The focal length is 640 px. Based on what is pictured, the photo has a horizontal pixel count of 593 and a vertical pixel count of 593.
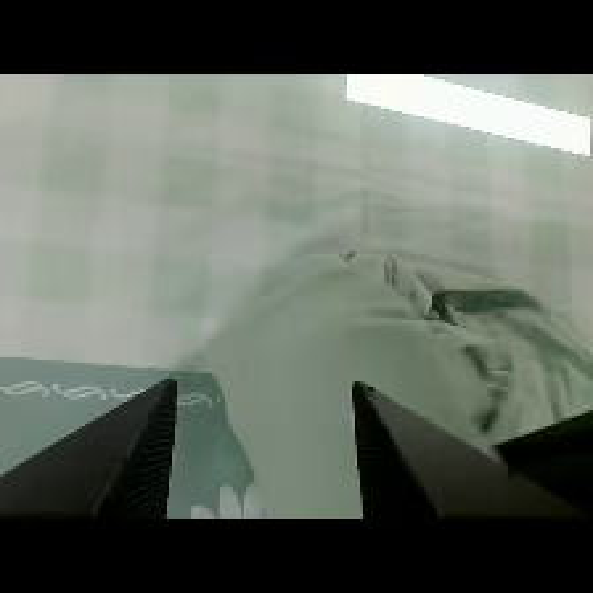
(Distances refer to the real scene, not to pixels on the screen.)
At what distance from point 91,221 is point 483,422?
12.41 inches

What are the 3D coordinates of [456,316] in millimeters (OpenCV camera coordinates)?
(138, 7, 487)

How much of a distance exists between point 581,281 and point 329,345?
9.26 inches

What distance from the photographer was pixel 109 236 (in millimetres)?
418

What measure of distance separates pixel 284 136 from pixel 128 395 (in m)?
0.221

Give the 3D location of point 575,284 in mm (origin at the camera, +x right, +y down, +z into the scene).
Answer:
(248, -18, 526)

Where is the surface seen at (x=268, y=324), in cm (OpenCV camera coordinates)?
(-0.5, 1.2, 43.9)

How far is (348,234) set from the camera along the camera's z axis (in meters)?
0.472

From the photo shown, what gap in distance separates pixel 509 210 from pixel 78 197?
1.108 feet

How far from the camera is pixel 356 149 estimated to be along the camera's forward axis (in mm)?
490

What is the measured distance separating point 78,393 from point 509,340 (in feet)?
1.057

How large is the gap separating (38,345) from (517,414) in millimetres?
346

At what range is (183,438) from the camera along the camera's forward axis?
404mm

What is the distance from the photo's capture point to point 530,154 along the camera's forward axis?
540mm

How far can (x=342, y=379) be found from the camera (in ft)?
1.464

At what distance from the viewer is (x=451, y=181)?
0.510m

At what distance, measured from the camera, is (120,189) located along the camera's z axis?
42.7 centimetres

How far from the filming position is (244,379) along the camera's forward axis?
1.396ft
